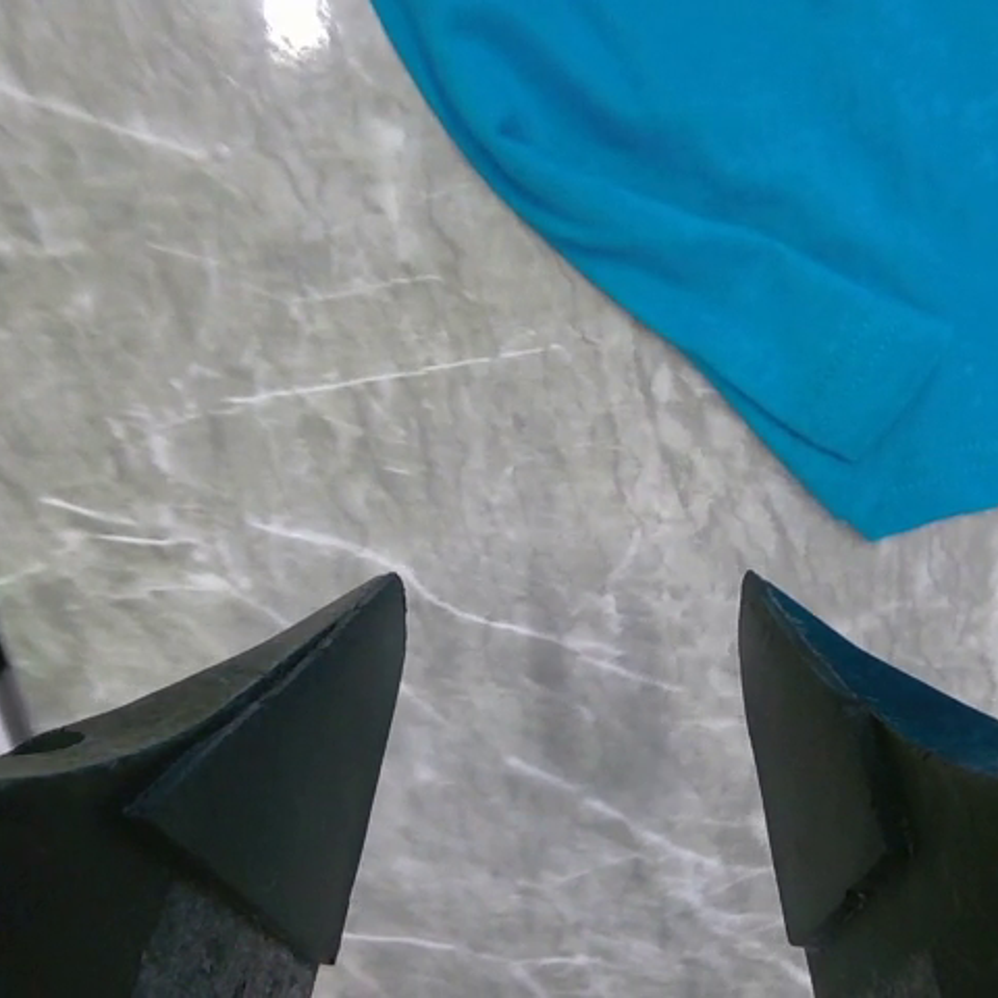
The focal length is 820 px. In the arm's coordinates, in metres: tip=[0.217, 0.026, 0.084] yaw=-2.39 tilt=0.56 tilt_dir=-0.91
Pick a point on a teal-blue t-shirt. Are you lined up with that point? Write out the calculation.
Teal-blue t-shirt: at (934, 229)
Where the gripper would land: (564, 472)
Offset right in the picture ≈ 0.096 m
Offset up in the picture ≈ 0.063 m
Picture right, in the arm's axes = (cos(yaw), sin(yaw)) = (cos(-2.39), sin(-2.39)) = (-0.731, -0.683)
Picture up, in the arm's axes = (-sin(yaw), cos(yaw)) = (0.683, -0.731)
Move = offset right · picture right + offset up · picture up = 0.096 · (-0.731, -0.683) + 0.063 · (0.683, -0.731) = (-0.027, -0.112) m
New position = tip + move = (0.217, 0.026) + (-0.027, -0.112) = (0.190, -0.086) m
Length of the move = √((-0.027)² + (-0.112)²) = 0.115 m
Lined up (within 0.02 m)? 0.115 ≥ 0.02, so no
